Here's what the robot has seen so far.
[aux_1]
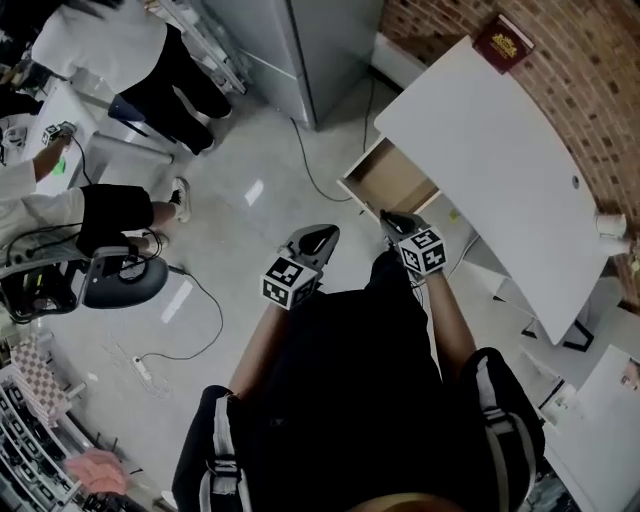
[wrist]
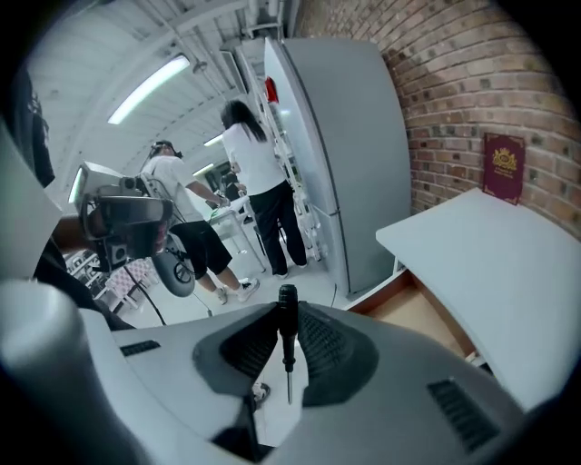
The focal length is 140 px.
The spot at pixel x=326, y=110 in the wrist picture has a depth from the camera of 416 mm.
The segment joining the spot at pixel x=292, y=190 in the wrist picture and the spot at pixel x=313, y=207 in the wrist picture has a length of 324 mm.
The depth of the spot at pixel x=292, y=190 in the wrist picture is 1085 mm.
